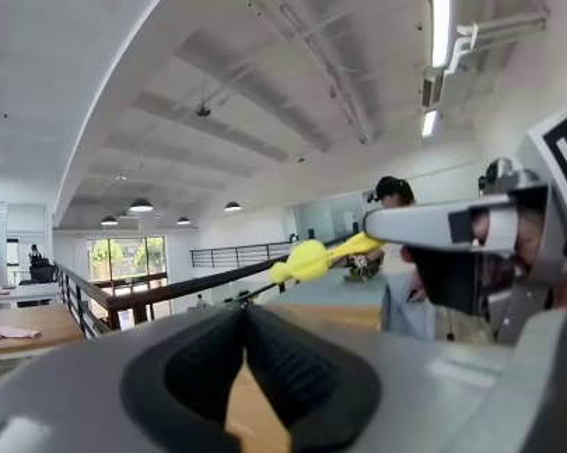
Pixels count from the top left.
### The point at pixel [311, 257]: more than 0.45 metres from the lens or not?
No

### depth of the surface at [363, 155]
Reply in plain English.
Its depth is about 5.66 metres.

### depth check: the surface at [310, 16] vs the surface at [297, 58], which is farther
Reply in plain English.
The surface at [297, 58], I'd say.

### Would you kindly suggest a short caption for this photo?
Wrist-camera view of a bright, high-ceilinged workspace

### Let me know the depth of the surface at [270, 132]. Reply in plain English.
I'd say 4.66 metres.

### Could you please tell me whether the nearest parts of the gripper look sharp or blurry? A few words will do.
Rather blurry

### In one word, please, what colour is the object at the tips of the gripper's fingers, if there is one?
Yellow

